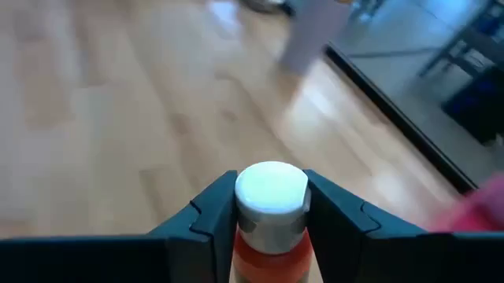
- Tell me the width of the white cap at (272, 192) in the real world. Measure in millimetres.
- 24 millimetres, roughly.
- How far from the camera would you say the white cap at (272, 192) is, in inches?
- Close to 3.4 inches.
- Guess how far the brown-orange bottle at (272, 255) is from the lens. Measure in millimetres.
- Looks like 89 millimetres.
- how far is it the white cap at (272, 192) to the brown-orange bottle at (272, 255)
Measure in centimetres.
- Estimated: 2.3 centimetres.
